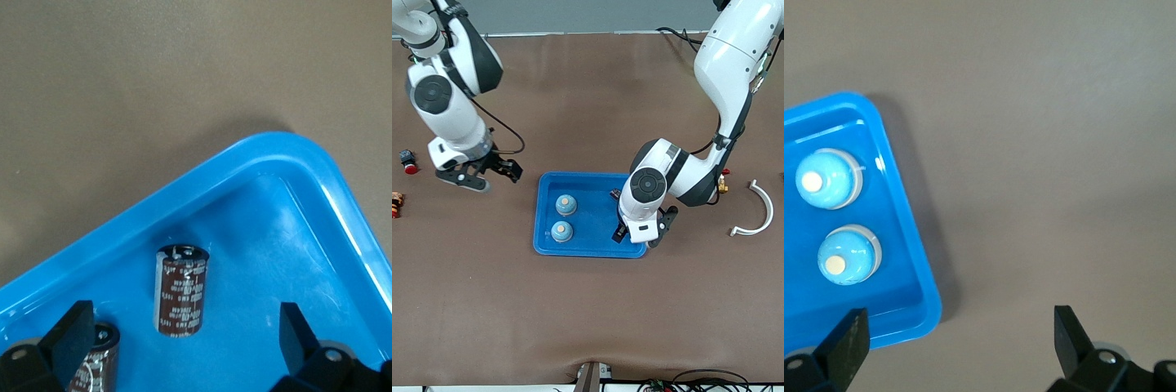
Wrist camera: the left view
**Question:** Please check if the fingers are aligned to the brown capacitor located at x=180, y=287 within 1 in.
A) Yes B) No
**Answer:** A

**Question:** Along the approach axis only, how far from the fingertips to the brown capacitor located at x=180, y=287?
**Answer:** 0.7 cm.

